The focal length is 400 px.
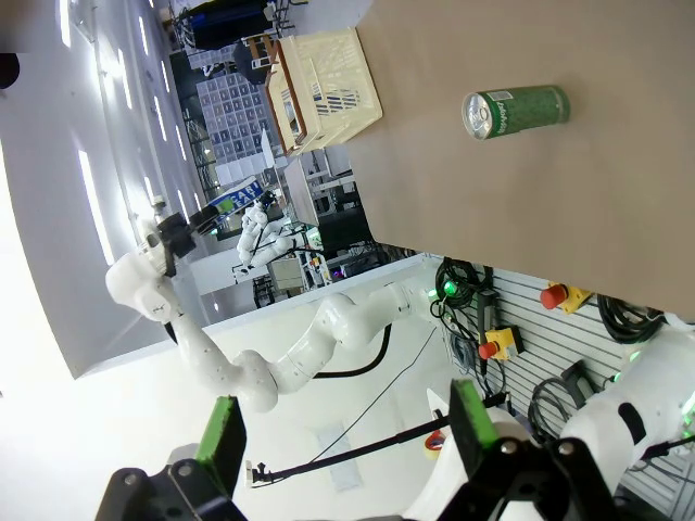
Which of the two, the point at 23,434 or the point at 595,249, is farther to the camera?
the point at 23,434

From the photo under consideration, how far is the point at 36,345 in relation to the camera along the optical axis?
165.3cm

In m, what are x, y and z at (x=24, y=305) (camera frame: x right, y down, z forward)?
(-1.674, 0.172, 1.607)

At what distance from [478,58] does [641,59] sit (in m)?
0.29

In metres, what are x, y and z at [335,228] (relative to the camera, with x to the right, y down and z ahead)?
(-0.048, -0.321, 2.849)

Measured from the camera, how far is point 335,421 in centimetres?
158.5

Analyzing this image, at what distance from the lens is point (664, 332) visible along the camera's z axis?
45.2 cm

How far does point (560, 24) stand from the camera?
1.187 ft

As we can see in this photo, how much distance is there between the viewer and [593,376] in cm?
64.3

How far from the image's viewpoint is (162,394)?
5.036 feet

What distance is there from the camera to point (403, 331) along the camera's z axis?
1.63 meters

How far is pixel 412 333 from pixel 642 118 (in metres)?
1.37

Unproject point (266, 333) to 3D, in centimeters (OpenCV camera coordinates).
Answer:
(-30.7, 24.9, 158.9)

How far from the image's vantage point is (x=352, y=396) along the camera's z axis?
1.60 metres

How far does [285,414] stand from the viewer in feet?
5.12

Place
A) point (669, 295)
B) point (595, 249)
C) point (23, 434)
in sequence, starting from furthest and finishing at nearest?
point (23, 434)
point (595, 249)
point (669, 295)

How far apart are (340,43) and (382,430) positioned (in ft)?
4.78

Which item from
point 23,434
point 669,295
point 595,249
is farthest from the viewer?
point 23,434

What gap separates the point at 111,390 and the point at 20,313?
74.6 cm

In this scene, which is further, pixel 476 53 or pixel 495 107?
pixel 476 53

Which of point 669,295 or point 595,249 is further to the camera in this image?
point 595,249

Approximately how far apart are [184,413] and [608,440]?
1600 millimetres

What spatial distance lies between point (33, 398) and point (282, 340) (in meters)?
1.37
